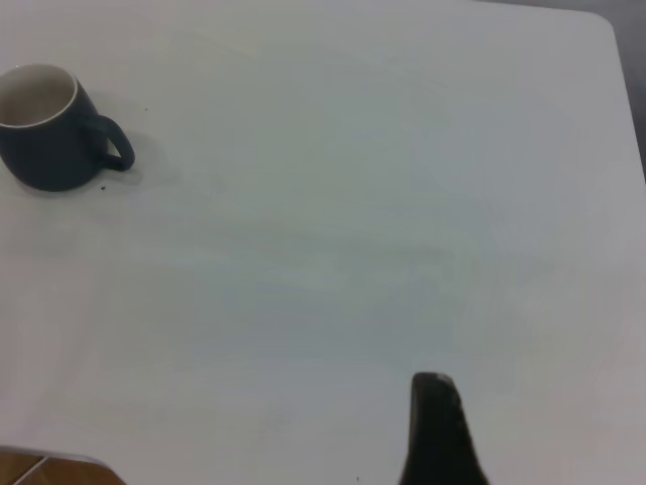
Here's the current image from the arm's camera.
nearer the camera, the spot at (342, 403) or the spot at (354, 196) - The spot at (342, 403)
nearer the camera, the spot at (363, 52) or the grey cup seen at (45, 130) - The grey cup seen at (45, 130)
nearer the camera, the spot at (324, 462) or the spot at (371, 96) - The spot at (324, 462)
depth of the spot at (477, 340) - 48.7 centimetres
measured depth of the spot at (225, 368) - 47.4 centimetres
